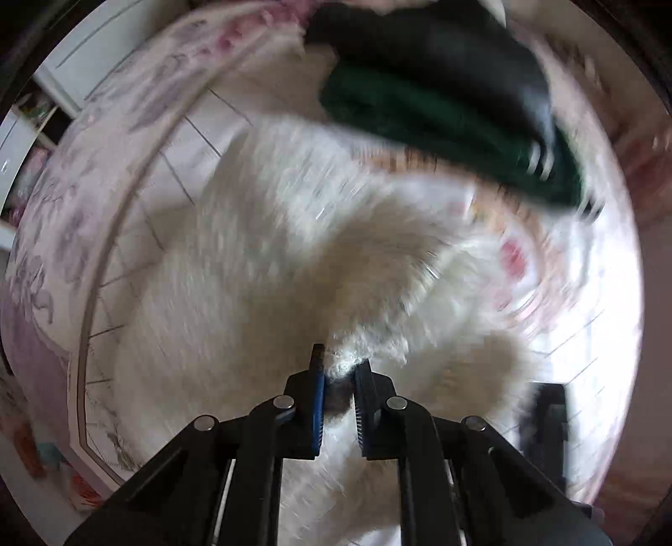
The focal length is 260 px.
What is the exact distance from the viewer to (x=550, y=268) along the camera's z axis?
0.22 metres

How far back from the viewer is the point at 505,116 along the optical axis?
0.18m

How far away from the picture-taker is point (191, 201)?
23.2 centimetres

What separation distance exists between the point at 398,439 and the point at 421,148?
268mm

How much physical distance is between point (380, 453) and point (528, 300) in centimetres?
24.4

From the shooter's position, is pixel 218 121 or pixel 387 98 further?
pixel 218 121

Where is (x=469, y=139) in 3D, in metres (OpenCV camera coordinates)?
(0.139, -0.157, 0.212)

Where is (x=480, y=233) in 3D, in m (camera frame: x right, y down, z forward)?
(0.137, -0.052, 0.214)

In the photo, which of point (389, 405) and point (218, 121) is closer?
point (389, 405)

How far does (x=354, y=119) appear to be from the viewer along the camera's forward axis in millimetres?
233

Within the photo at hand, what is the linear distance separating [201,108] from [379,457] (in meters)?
0.42

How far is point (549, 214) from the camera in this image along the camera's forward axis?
0.23m

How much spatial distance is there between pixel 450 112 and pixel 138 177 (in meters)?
0.39

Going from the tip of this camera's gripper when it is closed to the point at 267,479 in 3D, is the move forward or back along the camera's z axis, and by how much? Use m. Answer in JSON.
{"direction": "back", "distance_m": 0.086}

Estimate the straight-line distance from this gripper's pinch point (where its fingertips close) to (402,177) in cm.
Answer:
18.8

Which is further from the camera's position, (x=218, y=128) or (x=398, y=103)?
(x=218, y=128)

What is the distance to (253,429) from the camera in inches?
2.39

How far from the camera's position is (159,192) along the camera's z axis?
0.775 feet

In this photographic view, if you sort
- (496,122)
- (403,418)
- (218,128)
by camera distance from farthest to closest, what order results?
(218,128) → (496,122) → (403,418)

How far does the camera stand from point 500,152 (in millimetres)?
208

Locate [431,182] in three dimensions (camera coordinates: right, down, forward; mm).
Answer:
(94, -105, 230)

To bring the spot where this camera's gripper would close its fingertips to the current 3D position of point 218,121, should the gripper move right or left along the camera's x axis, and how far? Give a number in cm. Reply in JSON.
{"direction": "left", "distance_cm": 15.5}

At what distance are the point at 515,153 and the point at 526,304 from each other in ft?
0.54

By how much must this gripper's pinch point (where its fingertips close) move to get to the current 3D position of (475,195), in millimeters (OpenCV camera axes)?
(142, -129, 94)

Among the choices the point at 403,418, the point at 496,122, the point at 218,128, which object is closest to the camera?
the point at 403,418

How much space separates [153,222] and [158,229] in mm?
14

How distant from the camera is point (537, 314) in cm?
21.6
